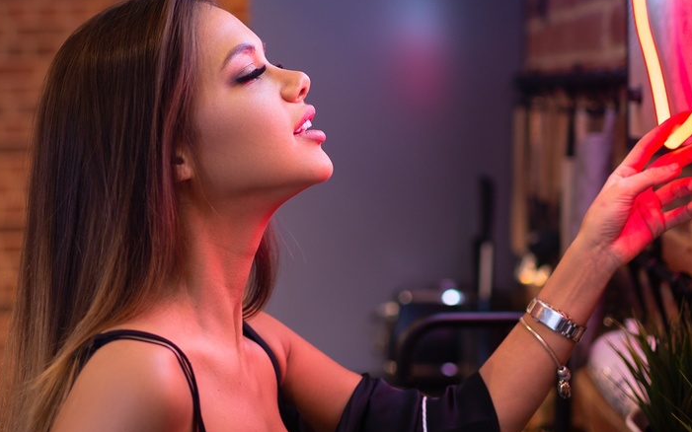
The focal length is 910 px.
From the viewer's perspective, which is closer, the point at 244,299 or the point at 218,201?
the point at 218,201

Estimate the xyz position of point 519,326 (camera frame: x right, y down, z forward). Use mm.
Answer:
(230, 147, 1252)

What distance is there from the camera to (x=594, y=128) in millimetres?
1780

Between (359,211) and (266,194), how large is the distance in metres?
1.40

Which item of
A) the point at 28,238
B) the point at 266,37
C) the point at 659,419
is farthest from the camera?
the point at 266,37

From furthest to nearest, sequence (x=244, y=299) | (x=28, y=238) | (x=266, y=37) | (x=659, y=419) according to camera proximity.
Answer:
(x=266, y=37) → (x=244, y=299) → (x=28, y=238) → (x=659, y=419)

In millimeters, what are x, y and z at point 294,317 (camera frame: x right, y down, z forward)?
(-149, 289, 2651)

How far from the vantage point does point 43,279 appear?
1203 millimetres

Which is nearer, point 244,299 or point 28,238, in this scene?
point 28,238

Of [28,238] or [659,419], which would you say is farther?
[28,238]

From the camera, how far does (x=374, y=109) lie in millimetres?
2556

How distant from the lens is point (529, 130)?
2331mm

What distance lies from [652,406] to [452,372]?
4.00ft

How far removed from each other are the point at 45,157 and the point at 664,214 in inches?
31.5

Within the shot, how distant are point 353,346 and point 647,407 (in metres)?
1.66

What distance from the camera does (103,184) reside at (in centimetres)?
116

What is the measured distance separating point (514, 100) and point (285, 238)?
0.75m

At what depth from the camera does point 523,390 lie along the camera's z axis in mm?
1245

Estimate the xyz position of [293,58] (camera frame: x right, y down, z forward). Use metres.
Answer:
(-0.15, -0.44, 2.51)

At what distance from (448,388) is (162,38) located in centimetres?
64

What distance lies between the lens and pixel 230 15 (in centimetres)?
124

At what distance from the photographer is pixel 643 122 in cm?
136

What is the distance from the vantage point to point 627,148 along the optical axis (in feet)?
4.93
